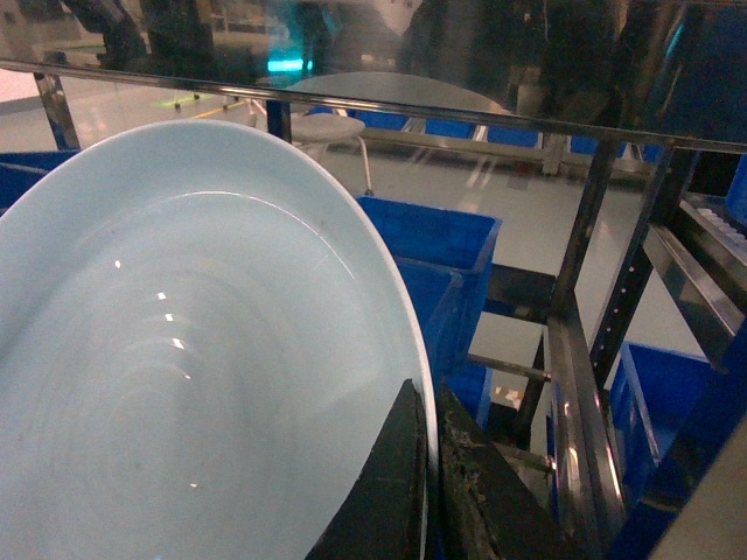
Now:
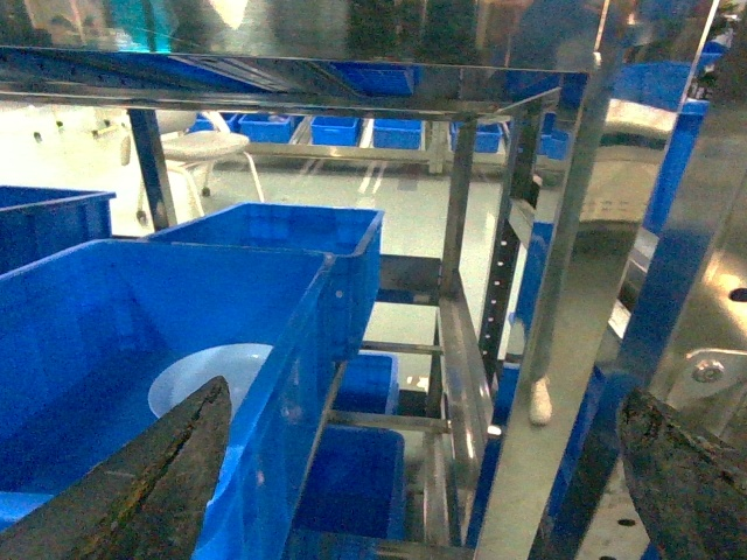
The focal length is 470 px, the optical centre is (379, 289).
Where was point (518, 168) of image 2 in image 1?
[664, 192]
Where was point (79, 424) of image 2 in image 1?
hidden
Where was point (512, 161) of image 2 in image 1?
[658, 183]
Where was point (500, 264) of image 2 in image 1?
[623, 291]
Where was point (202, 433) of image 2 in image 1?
on the gripper
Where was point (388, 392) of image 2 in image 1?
[479, 404]
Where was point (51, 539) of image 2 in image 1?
on the gripper
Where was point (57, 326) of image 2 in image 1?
hidden
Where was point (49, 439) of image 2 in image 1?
hidden
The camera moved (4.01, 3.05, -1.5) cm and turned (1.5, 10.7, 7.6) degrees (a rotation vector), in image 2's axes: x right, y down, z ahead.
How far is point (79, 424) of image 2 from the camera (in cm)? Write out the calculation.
In image 1: hidden, so can't triangulate
Depth by eye ≈ 51.5 cm
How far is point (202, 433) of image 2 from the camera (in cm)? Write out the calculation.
In image 1: it moves with the camera, so can't triangulate
Depth by eye ≈ 8.6 cm
